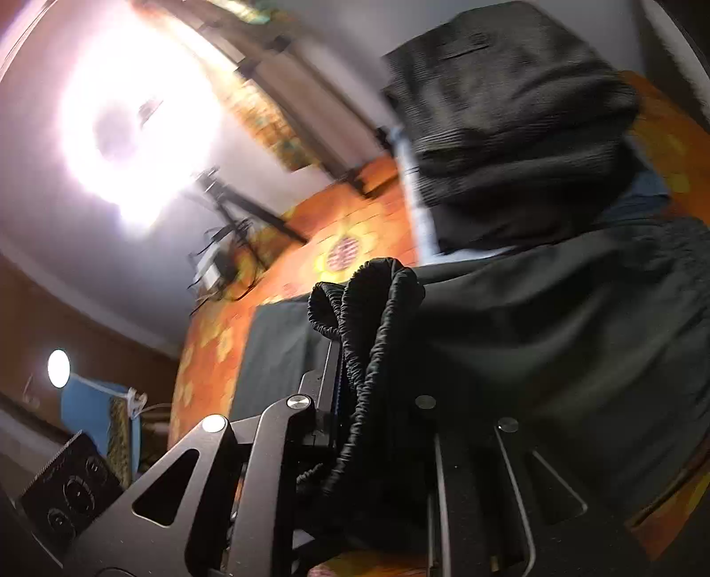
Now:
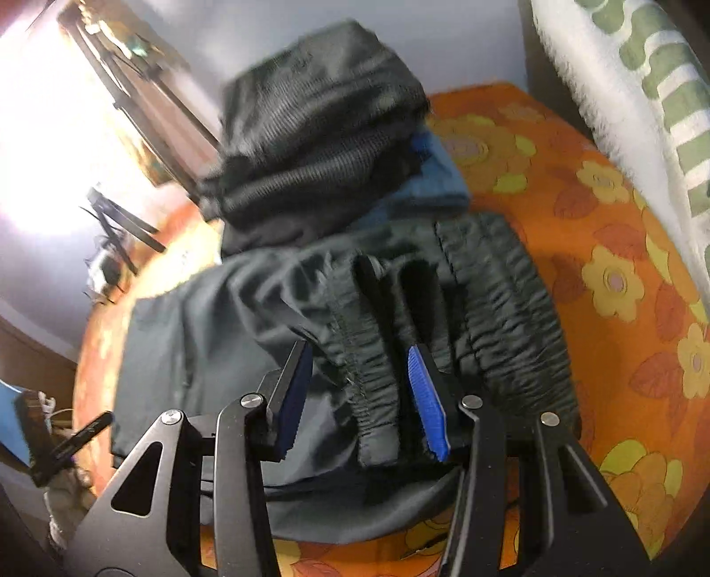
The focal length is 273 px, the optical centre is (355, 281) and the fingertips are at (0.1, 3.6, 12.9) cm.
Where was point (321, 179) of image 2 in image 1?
[575, 167]
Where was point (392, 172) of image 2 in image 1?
[624, 169]
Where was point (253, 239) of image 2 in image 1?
[494, 228]
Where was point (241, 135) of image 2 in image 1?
[449, 108]
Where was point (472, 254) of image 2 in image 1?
[695, 252]
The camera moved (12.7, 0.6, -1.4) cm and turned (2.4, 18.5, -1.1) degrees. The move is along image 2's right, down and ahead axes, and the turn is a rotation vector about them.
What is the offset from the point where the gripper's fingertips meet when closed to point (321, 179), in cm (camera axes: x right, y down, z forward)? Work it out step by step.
Same point in image 1: (575, 167)
Lens distortion: too large to triangulate
Depth by eye ~ 18.6 cm
Right of the camera ~ -2.5 cm
Down from the camera ~ -7.4 cm
Offset = (right, down, depth) - fingertips = (-2.5, -7.4, 18.6) - (0.1, 3.6, 12.9) = (-2.6, -11.0, 5.7) cm
Between the fingers? no
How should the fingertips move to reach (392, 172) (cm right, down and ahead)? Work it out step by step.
Same point in image 1: (624, 169)
Lens distortion: too large to triangulate
Depth by eye ~ 18.8 cm
Right of the camera ~ 2.7 cm
Down from the camera ~ -8.0 cm
Offset = (right, down, depth) - fingertips = (2.7, -8.0, 18.8) - (0.1, 3.6, 12.9) = (2.6, -11.6, 5.9) cm
Between the fingers? no
